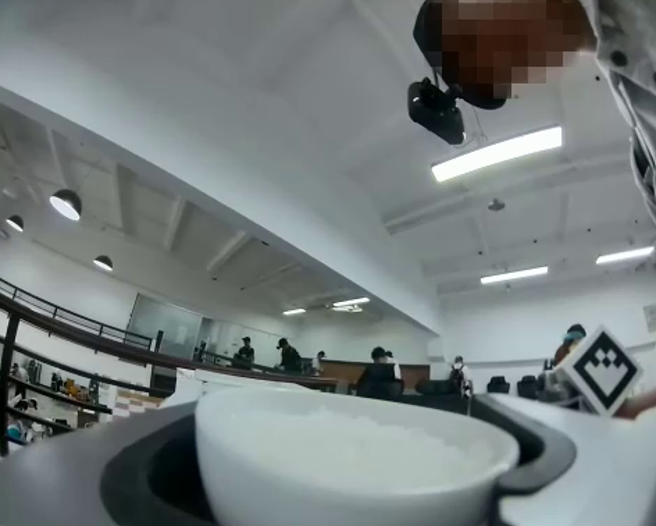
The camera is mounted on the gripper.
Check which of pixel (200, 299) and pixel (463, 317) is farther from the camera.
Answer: pixel (200, 299)
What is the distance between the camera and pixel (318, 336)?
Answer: 607 centimeters
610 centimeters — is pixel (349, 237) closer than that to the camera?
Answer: yes
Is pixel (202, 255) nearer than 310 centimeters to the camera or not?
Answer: no
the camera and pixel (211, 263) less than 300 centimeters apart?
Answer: no
